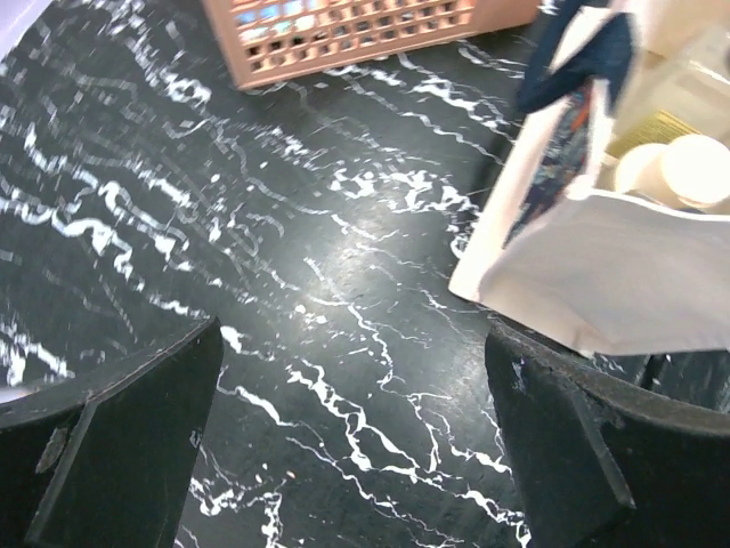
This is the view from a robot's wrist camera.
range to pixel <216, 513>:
388 millimetres
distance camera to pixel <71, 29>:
459 millimetres
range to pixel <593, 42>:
207 millimetres
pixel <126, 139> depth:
441 millimetres
